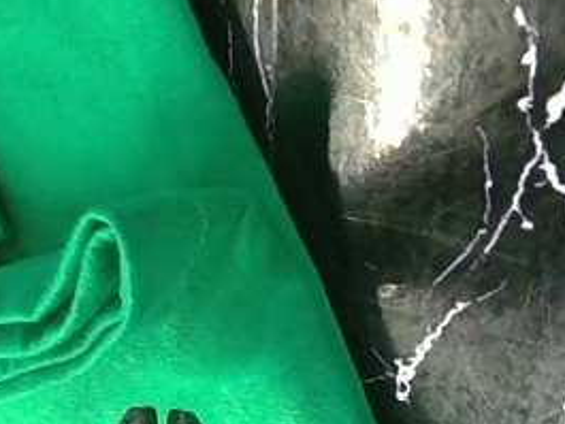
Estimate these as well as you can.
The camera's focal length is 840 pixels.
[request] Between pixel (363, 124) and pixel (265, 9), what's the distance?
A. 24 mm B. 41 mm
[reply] A
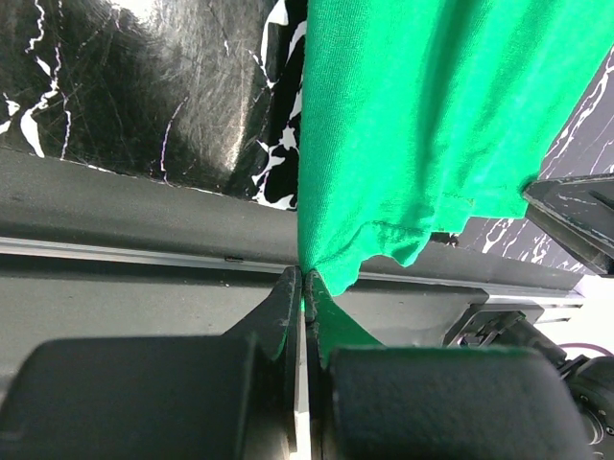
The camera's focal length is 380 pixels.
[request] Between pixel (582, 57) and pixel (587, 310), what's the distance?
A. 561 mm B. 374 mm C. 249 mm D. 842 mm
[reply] A
